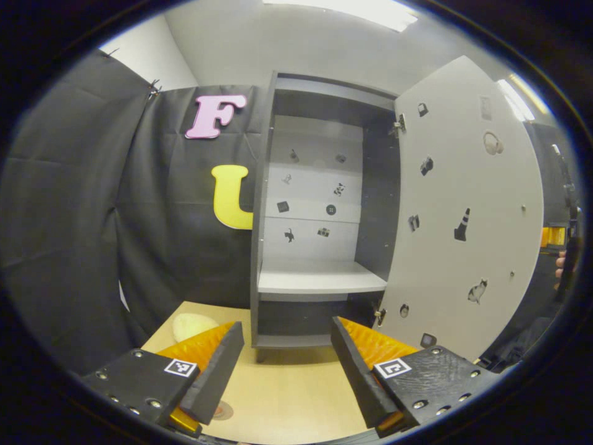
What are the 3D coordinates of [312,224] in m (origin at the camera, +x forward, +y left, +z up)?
(0.757, -0.061, -0.009)

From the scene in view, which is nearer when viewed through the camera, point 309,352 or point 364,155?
point 309,352

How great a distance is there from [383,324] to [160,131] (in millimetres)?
1353

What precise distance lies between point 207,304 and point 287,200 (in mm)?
702

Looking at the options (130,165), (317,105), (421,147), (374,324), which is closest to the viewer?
(421,147)

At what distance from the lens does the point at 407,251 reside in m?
0.435

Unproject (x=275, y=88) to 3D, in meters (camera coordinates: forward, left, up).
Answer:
(0.435, 0.053, 0.429)

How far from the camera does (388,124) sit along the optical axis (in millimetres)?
533

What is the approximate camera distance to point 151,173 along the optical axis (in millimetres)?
748

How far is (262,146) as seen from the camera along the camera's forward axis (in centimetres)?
40.5

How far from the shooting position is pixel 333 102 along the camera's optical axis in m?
0.522

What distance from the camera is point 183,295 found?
81.6 cm

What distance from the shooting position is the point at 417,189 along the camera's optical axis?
1.350ft

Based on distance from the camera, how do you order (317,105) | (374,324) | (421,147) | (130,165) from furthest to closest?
(130,165), (317,105), (374,324), (421,147)

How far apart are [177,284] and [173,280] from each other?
0.030 m

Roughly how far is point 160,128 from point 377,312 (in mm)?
1333

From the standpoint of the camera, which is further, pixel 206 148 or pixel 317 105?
pixel 206 148

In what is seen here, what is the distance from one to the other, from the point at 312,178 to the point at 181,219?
613 millimetres

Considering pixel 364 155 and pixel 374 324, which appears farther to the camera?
pixel 364 155

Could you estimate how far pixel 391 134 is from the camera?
51.6 centimetres

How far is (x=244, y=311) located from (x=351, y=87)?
43.55 inches

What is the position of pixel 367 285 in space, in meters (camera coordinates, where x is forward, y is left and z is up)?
(0.500, -0.199, -0.197)

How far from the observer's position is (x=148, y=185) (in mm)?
743
